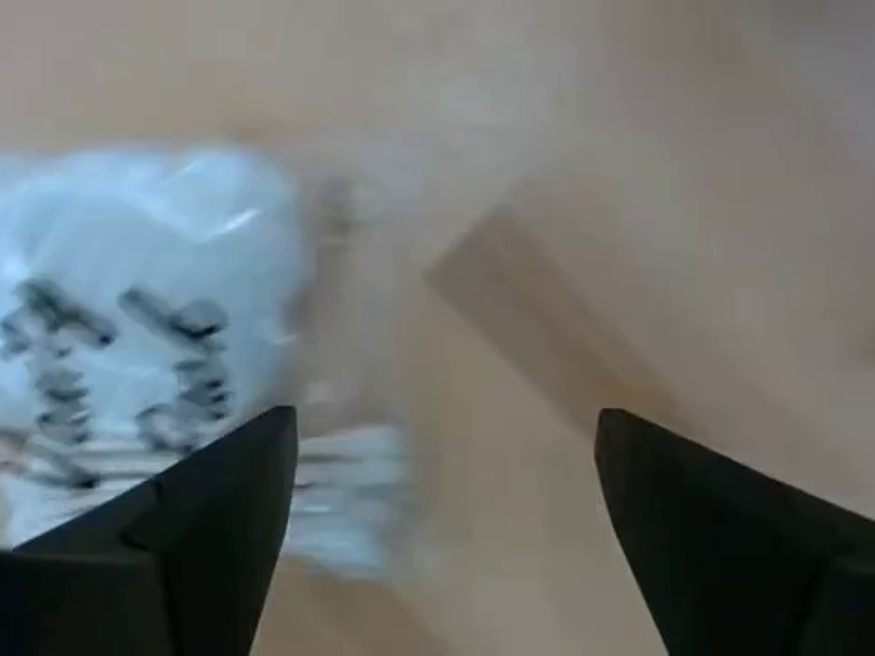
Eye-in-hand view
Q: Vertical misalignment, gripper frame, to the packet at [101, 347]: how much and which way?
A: Nudge it 0.015 metres up.
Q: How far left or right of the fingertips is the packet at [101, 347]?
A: From here, 0.064 metres to the left.
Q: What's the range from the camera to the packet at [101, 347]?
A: 0.109 metres from the camera.
